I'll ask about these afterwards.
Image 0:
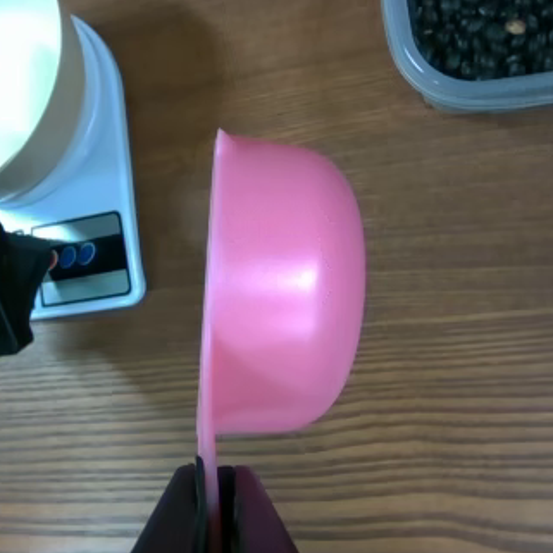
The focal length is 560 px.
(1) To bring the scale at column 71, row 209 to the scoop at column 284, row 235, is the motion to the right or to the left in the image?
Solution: right
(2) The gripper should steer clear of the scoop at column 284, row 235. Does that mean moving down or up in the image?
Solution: down
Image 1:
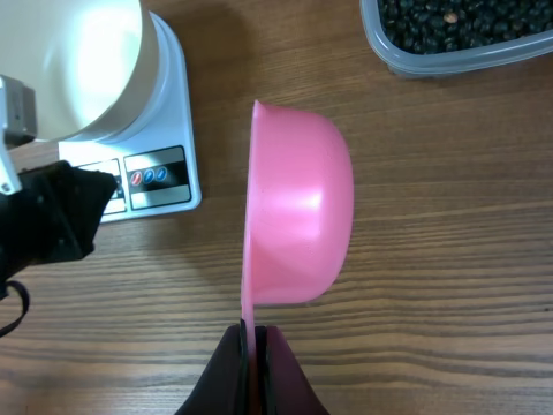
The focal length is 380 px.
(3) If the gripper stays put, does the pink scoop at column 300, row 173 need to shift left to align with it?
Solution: yep
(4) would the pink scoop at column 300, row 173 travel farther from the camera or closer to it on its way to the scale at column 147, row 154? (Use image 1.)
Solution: farther
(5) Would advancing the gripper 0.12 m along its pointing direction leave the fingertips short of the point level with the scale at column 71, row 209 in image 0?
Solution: yep
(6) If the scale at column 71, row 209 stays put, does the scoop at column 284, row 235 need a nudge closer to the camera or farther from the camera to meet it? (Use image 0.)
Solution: farther
